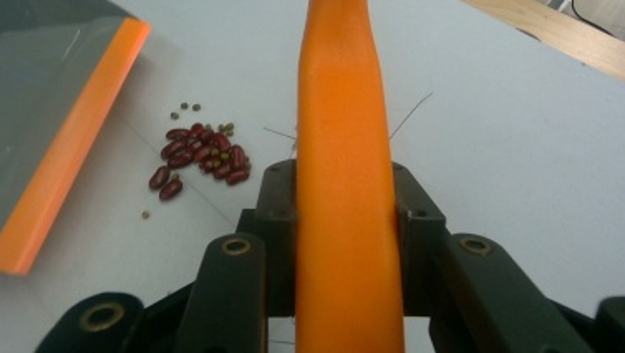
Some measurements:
**Question:** Given 170 mm, is the surface at (35,106) nearer the camera than that? (Y/N)
**Answer:** N

**Question:** Given 90 mm, is the surface at (15,75) nearer the camera than that? (Y/N)
**Answer:** N

**Question:** Given 450 mm, is the surface at (227,153) nearer the camera than that? (Y/N)
**Answer:** Y

**Question:** Given 120 mm, is the surface at (179,140) nearer the camera than that? (Y/N)
**Answer:** N

**Question:** Given 500 mm, is the surface at (136,154) nearer the camera than that? (Y/N)
**Answer:** Y

**Question:** Given 90 mm, is the surface at (101,199) nearer the camera than that? (Y/N)
**Answer:** N

